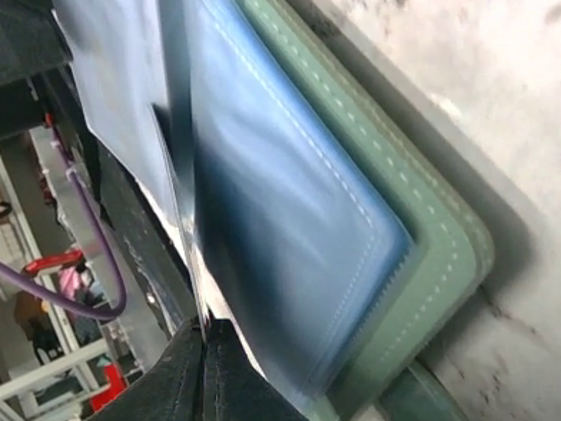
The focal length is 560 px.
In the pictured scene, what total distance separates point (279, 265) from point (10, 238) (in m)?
2.416

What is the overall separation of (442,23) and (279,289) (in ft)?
0.224

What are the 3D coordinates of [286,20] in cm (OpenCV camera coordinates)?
(0.1, -2.8, 8.7)

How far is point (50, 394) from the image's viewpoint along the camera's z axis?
2.520 m

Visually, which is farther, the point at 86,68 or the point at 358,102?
the point at 86,68

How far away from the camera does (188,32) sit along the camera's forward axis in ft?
0.374

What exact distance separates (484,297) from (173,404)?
0.049 m

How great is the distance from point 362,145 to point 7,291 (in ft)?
8.326

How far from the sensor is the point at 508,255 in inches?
2.89

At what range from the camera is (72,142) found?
0.374m

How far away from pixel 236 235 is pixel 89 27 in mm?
70

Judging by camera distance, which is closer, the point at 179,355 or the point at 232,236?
the point at 179,355

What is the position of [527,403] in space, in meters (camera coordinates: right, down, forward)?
(0.035, 0.028, 0.081)

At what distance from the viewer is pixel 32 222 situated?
2.393 metres

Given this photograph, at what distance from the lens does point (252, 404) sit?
0.279 feet

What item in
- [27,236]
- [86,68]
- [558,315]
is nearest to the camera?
[558,315]

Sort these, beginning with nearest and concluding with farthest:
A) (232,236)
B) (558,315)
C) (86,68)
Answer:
(558,315), (232,236), (86,68)

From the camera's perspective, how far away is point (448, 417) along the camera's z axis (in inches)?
3.84

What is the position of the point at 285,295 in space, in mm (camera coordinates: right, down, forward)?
(1, 18, 119)

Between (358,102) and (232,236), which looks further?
(232,236)

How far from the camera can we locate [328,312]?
10.5 centimetres

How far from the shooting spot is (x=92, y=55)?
0.157 metres

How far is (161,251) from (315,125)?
9.23 inches
